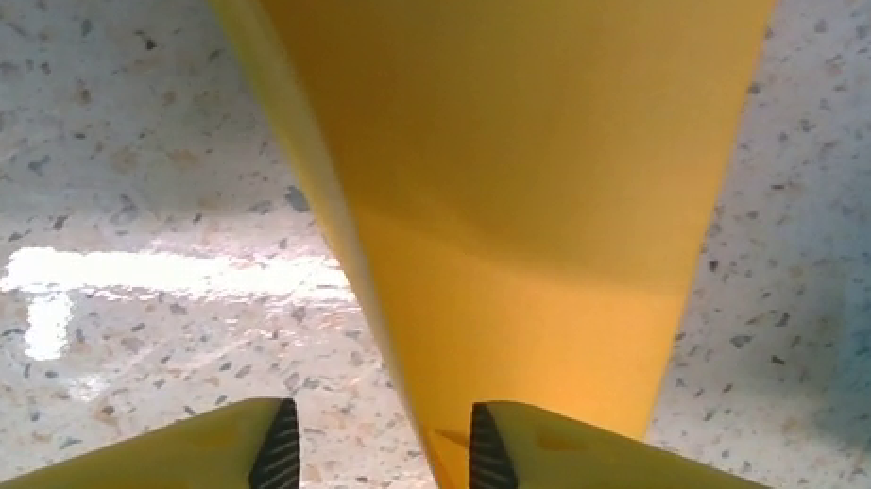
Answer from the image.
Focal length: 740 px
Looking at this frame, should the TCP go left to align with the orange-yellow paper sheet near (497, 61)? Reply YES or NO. NO
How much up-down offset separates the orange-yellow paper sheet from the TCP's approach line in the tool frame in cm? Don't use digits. three centimetres up
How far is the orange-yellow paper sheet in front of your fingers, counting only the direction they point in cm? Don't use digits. four centimetres
